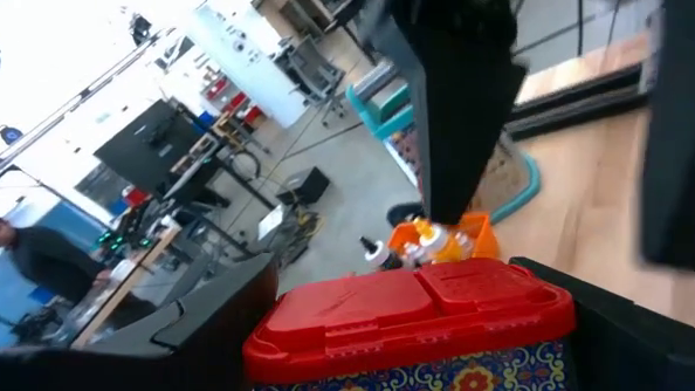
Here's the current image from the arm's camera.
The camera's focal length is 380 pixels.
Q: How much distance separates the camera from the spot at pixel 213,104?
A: 5.68 m
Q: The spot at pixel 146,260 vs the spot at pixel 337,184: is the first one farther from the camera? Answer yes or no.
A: no
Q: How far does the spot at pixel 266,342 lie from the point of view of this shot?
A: 0.07 m
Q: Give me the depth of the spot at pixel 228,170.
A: 3.51 m
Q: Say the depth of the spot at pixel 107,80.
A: 4.64 m
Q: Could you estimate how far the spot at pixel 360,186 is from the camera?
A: 3.20 m
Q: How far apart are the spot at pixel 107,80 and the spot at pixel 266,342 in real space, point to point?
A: 5.58 m
